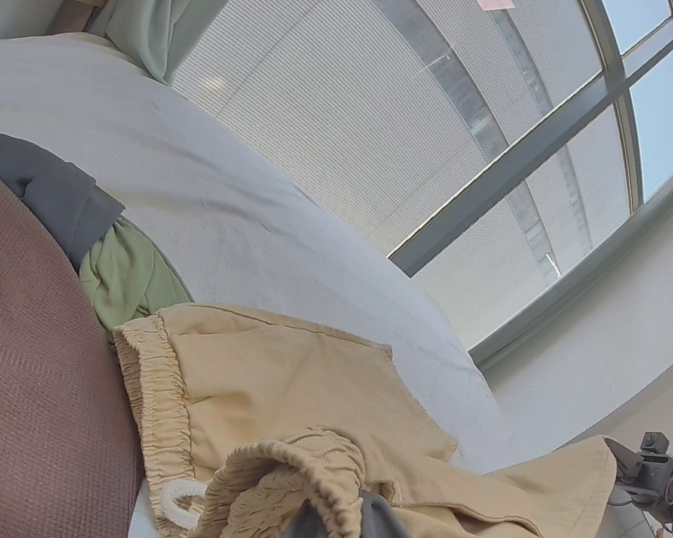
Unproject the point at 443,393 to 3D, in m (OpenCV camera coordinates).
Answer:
(0.254, 0.285, 0.664)

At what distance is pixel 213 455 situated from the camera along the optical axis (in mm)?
153

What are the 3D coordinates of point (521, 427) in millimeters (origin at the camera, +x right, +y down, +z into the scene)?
(1233, 989, 1657)

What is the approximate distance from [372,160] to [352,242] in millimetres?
430

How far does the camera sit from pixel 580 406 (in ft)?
4.86

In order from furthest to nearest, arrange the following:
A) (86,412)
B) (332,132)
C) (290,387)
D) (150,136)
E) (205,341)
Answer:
(332,132), (150,136), (290,387), (205,341), (86,412)

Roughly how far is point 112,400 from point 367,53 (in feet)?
4.20

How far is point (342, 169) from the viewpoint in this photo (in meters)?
1.28

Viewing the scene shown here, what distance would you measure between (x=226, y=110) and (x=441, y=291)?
1389mm

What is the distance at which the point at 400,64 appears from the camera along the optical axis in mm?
1097

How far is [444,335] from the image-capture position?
1.20 metres

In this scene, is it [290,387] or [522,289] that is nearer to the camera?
[290,387]

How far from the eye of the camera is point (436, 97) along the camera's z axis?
119.7cm

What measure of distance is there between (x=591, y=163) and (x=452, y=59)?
1.06 m

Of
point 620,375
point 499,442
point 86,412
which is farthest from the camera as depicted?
point 620,375

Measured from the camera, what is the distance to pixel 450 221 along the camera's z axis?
1.48m

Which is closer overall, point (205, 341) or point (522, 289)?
point (205, 341)

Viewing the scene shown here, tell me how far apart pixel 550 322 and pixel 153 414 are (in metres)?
2.31

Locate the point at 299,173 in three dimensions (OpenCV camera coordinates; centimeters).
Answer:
(-14.8, -38.6, 124.2)

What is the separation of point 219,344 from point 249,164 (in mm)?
693

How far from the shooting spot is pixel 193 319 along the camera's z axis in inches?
8.54

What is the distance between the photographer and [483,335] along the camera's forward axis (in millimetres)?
2053

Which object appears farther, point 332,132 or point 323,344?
point 332,132
